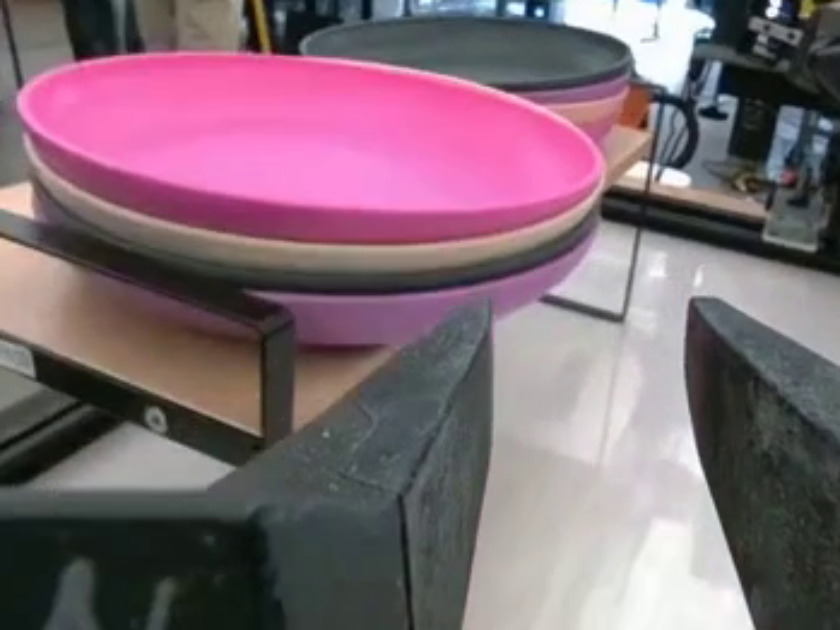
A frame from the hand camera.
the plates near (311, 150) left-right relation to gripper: left
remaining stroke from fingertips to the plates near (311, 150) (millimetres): 240
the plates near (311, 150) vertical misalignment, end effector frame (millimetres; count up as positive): -40
